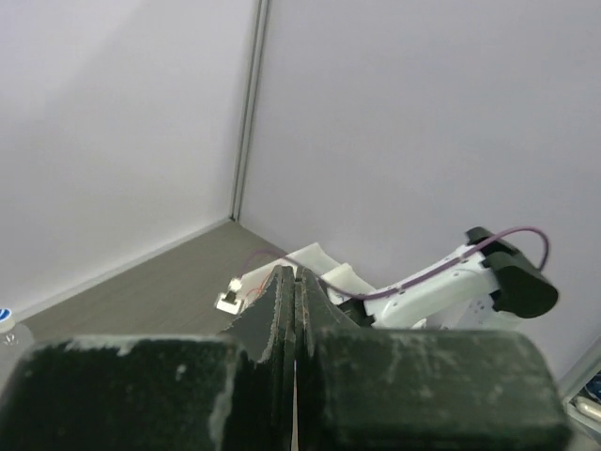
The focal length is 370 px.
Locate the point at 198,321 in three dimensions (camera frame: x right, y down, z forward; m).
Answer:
(-0.232, 0.212, 0.828)

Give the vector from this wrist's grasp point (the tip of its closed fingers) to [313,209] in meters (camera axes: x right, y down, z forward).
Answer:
(0.037, -0.069, 0.928)

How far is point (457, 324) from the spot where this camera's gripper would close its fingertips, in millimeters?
529

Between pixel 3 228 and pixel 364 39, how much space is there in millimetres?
828

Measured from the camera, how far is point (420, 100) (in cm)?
81.0

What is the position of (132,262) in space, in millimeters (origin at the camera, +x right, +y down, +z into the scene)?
(-434, 90, 945)

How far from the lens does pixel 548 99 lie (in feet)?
2.244

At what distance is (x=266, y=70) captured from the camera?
39.30 inches

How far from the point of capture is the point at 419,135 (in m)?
0.838

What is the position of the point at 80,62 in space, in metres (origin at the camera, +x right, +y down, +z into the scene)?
(-0.398, -0.297, 0.656)

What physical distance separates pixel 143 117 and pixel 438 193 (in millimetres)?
691

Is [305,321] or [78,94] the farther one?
[78,94]

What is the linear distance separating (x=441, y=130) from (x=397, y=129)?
100 millimetres

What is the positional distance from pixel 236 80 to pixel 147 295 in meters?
0.603

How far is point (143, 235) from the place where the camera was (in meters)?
0.963

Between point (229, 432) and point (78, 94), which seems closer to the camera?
point (229, 432)

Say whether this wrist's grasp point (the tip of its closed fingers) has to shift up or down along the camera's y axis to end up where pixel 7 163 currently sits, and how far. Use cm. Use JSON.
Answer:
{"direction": "up", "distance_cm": 13.0}

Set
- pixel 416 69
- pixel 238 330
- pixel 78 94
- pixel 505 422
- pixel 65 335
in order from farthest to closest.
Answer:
1. pixel 416 69
2. pixel 65 335
3. pixel 78 94
4. pixel 238 330
5. pixel 505 422

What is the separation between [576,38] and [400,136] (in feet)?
1.161

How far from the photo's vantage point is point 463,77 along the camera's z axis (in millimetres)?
748

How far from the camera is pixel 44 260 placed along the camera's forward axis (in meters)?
0.765

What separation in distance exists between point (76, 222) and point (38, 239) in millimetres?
79

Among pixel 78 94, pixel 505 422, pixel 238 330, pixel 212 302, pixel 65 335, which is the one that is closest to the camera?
pixel 505 422

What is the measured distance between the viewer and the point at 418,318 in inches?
20.40

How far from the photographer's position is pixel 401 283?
0.543 m

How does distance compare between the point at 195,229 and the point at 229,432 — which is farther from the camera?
the point at 195,229

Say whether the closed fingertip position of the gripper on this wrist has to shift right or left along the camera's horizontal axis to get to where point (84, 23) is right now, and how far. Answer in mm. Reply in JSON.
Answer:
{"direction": "left", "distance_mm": 375}
